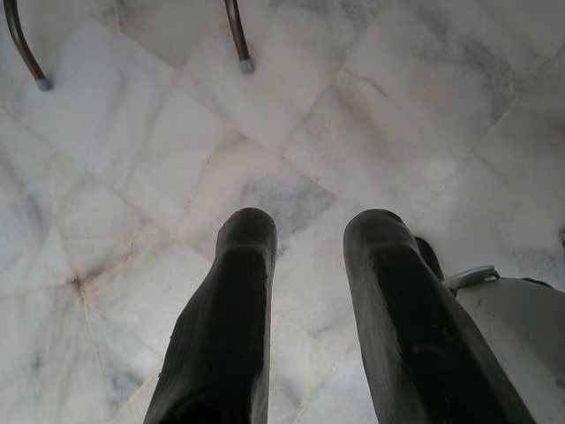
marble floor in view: 1
